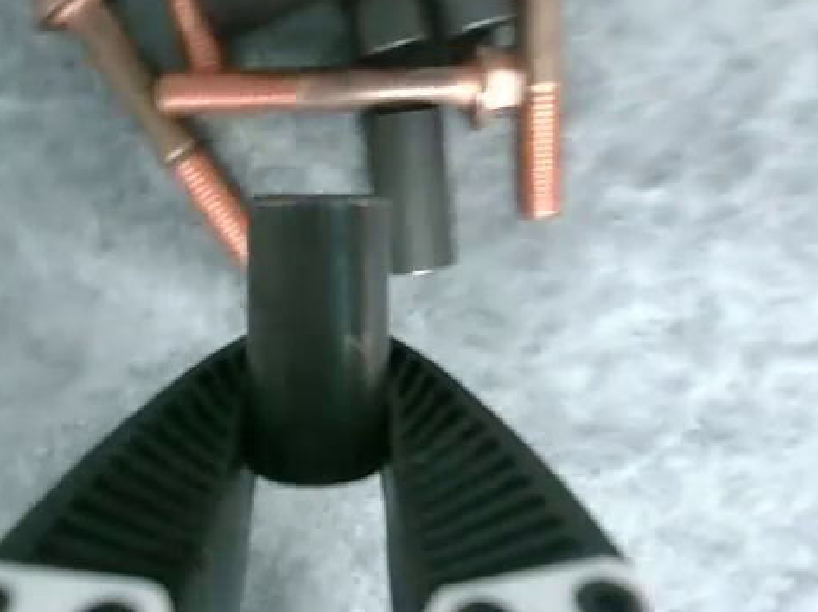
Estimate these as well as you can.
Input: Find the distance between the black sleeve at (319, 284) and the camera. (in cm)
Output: around 10.5cm
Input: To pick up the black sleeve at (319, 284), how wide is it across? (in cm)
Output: around 2.0cm
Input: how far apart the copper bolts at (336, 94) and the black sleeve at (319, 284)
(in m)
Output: around 0.067m
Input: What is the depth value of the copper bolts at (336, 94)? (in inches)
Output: around 6.4in
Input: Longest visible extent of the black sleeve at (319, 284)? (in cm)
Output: around 3.9cm
